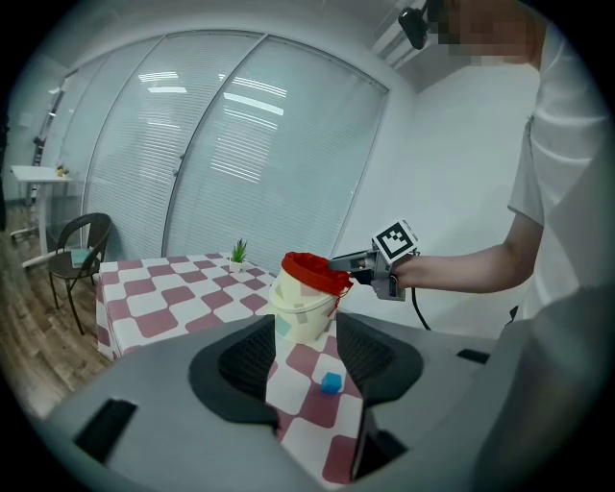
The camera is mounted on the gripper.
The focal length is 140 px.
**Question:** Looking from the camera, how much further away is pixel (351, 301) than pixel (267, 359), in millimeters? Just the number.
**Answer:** 962

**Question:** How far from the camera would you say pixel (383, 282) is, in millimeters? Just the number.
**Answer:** 272

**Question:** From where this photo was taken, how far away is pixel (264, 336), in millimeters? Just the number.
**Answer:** 64

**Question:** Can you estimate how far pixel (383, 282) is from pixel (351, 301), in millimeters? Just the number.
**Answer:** 847

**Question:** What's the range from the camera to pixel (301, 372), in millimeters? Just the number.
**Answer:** 246

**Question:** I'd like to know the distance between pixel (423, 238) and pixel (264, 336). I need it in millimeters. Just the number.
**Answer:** 869

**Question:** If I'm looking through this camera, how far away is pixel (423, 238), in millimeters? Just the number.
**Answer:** 654

